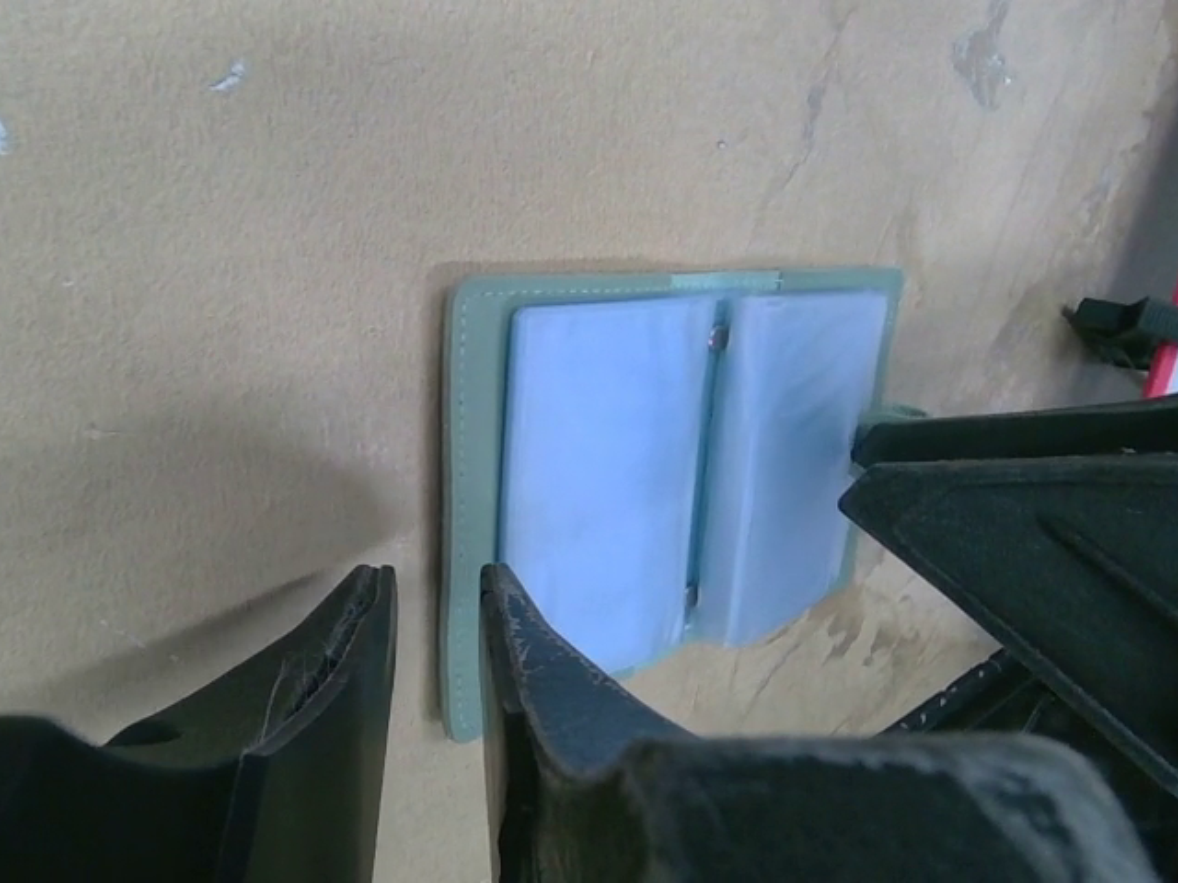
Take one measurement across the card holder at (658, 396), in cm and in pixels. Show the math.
Physical span ≈ 9.7 cm
Edges: (667, 276), (673, 646)
Span in the image = √((673 - 667)² + (646 - 276)²) = 370 px
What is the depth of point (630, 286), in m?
0.18
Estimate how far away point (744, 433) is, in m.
0.20
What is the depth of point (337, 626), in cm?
10.6
